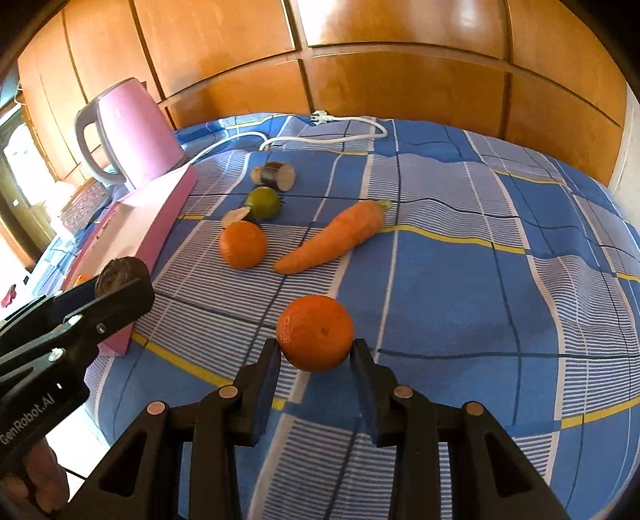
> Which one is more in the foreground, the pink kettle or the orange fruit @ (x=314, y=329)?
the orange fruit
> Tell me the width of the orange fruit @ (x=314, y=329) in the real world. Measure in millimeters. Roughly is fine.
38 millimetres
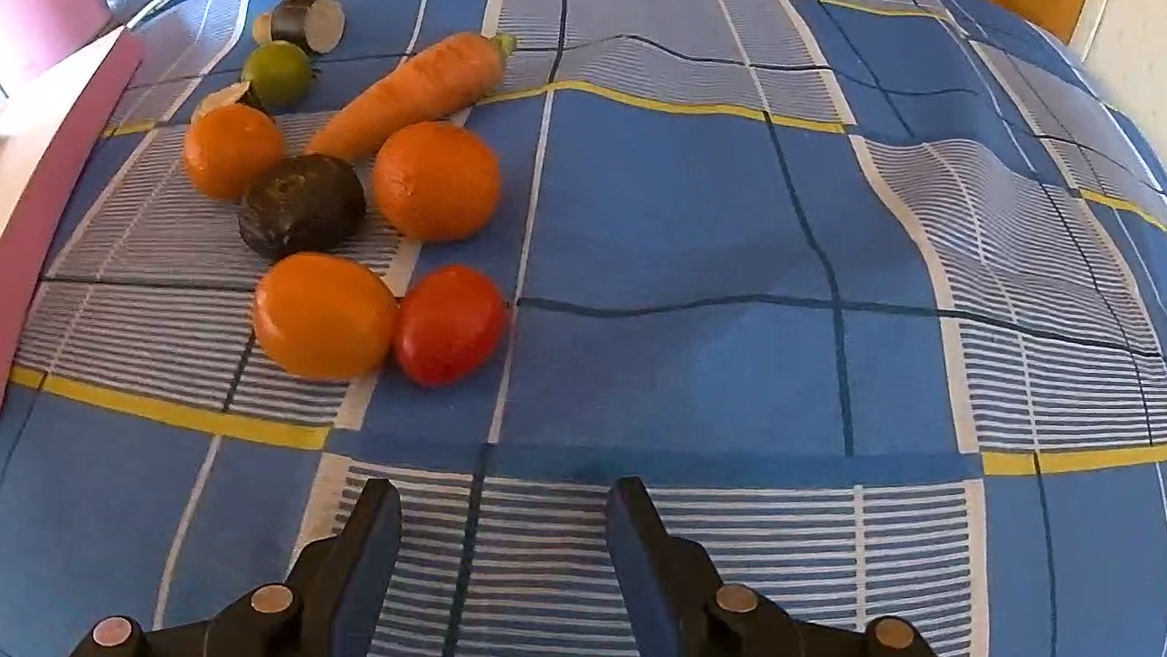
> Which one is more in the foreground, the dark round fruit @ (x=310, y=203) or the small red tomato?
the small red tomato
> Tell me the width of the small red tomato in the real world. Measure in millimeters. Roughly is fine.
30 millimetres
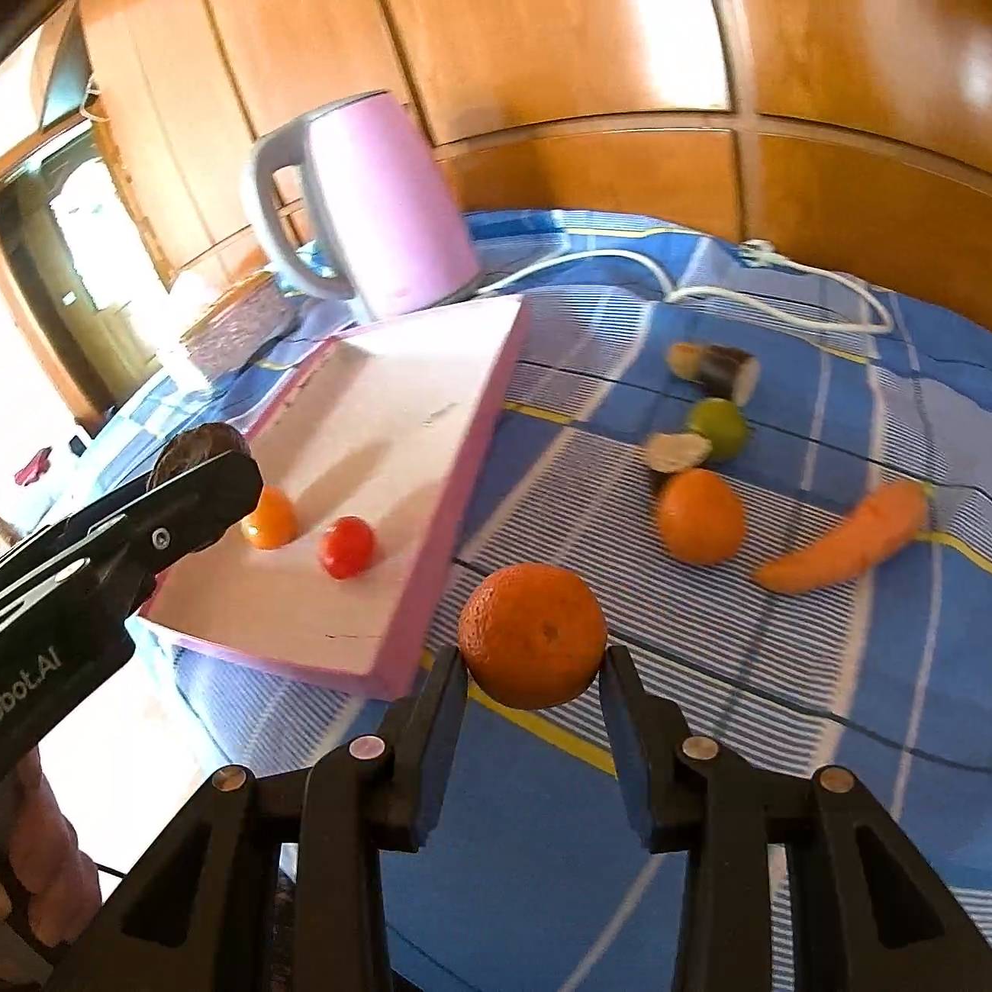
> Which one is more in the foreground, the pink kettle or the orange fruit @ (x=531, y=628)?
the orange fruit
